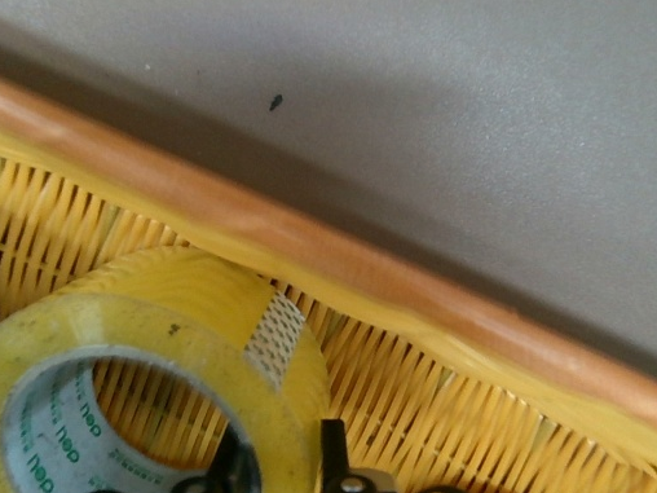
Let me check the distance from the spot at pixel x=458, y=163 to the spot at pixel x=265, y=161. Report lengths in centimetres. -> approx 6.4 cm
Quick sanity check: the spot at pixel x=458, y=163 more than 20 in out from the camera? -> No
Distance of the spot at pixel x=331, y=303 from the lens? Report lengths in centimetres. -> I'd estimate 14.4 cm.
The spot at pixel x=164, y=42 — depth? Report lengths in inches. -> 6.5 in from the camera.
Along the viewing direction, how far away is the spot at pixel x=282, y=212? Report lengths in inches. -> The camera is 4.0 in from the spot at pixel x=282, y=212.
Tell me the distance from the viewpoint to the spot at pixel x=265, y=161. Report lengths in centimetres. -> Maybe 17.2 cm.
